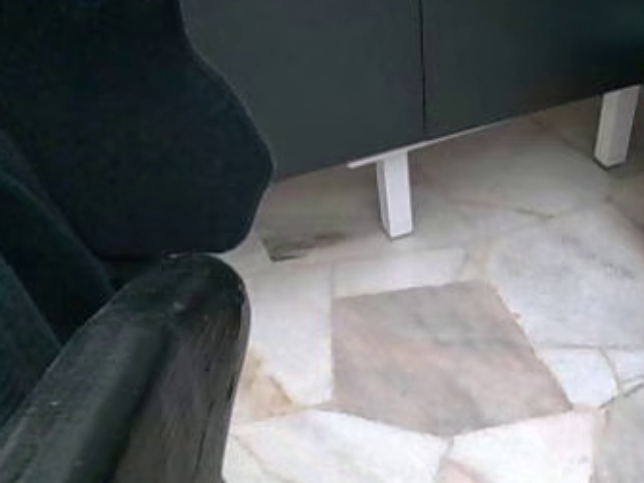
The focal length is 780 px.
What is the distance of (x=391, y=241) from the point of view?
3.670 feet

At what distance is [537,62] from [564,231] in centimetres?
27.4

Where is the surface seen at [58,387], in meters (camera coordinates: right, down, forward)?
(-0.023, 0.013, 0.068)

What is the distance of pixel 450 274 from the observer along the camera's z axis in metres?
1.061

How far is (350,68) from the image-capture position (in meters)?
0.884

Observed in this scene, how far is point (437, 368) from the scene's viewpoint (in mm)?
945

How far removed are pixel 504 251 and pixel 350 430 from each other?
35.6cm

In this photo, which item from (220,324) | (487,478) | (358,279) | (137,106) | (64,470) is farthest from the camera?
(358,279)

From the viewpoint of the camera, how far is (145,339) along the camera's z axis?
0.242ft

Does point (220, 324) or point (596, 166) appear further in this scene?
point (596, 166)

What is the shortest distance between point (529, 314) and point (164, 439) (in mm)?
966

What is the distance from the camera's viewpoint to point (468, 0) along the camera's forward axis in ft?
2.841

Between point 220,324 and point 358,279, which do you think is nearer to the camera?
point 220,324

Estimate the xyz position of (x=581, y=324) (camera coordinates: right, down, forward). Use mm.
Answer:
(331, 105, 970)

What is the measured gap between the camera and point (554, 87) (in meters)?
0.966

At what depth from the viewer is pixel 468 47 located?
2.953ft

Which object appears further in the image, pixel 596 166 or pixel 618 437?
pixel 596 166

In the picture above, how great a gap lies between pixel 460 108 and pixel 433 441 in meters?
0.400

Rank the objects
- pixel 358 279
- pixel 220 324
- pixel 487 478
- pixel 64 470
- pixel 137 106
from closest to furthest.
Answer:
pixel 64 470 → pixel 220 324 → pixel 137 106 → pixel 487 478 → pixel 358 279

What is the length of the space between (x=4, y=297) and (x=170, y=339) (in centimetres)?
2.3

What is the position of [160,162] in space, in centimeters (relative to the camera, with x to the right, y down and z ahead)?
(-2.7, -1.3, 13.5)

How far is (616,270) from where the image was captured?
103.0cm
